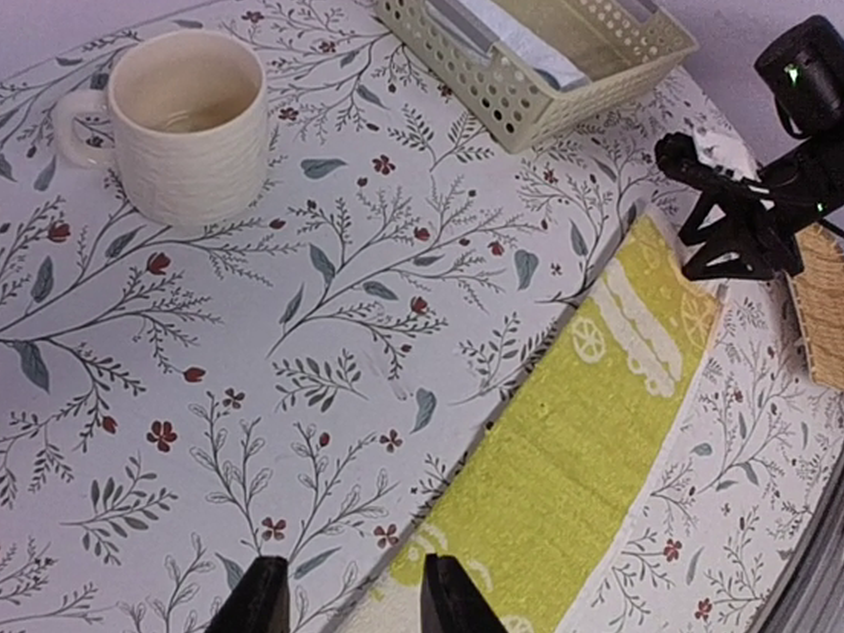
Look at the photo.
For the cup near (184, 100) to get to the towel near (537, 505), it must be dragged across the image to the right.
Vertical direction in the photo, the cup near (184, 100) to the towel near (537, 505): down.
